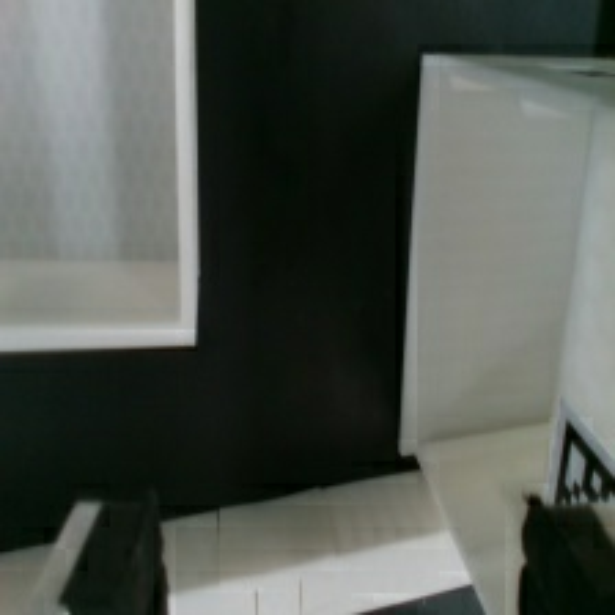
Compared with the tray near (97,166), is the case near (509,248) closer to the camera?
No.
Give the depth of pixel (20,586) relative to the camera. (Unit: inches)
8 in.
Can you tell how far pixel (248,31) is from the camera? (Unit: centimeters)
17 cm.
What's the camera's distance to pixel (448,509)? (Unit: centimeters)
21 cm.
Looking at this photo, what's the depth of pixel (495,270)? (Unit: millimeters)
220 mm.
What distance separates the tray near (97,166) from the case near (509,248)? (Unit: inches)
7 in.
